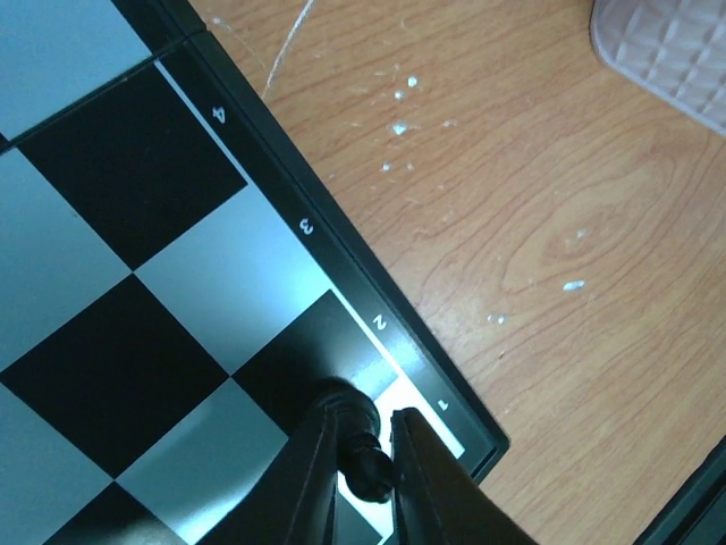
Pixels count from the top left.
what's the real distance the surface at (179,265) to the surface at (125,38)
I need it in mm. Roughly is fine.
~48 millimetres

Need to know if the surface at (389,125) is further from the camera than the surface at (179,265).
Yep

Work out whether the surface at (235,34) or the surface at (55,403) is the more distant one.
The surface at (235,34)

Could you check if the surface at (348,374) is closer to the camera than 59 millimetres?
Nope

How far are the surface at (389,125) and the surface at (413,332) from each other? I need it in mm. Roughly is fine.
~62 millimetres

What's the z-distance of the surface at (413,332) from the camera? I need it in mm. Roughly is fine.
~121 millimetres

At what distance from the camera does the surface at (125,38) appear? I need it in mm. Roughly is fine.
~91 millimetres

